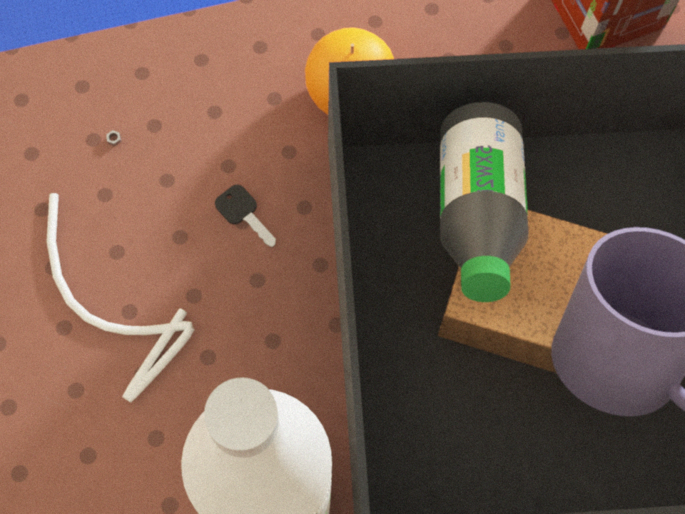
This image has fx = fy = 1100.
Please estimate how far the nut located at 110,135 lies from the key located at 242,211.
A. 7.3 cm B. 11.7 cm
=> B
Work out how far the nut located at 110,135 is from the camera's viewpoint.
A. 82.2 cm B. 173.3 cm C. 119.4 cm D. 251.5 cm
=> A
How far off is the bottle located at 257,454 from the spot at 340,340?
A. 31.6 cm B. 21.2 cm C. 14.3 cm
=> A
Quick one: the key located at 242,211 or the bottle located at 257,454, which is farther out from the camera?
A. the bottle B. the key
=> B
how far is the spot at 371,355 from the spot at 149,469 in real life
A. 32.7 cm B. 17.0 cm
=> B
